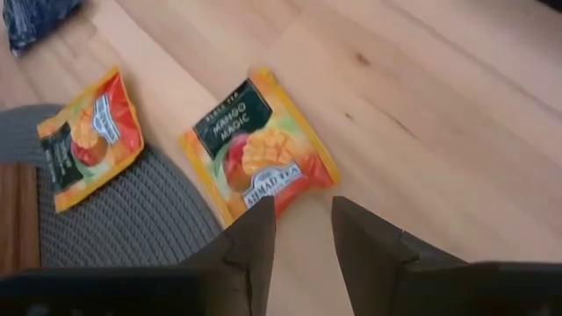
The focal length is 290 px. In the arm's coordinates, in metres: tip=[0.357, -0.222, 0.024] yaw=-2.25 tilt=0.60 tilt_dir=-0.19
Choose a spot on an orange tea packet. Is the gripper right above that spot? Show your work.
Orange tea packet: pixel (92, 141)
Spot straight below the gripper: (319, 207)
Error right in the picture ≈ -0.137 m
Error up in the picture ≈ 0.039 m
Picture right, in the arm's axes = (cos(yaw), sin(yaw)) = (cos(-2.25), sin(-2.25)) = (-0.628, -0.778)
Picture up, in the arm's axes = (-sin(yaw), cos(yaw)) = (0.778, -0.628)
Move = error right * picture right + error up * picture up = -0.137 * (-0.628, -0.778) + 0.039 * (0.778, -0.628) = (0.116, 0.082) m
Goal = tip + move = (0.357, -0.222) + (0.116, 0.082) = (0.473, -0.140) m
Distance to move = sqrt(0.116^2 + 0.082^2) = 0.142 m
Lined up (within 0.02 m)? 0.142 >= 0.02, so no
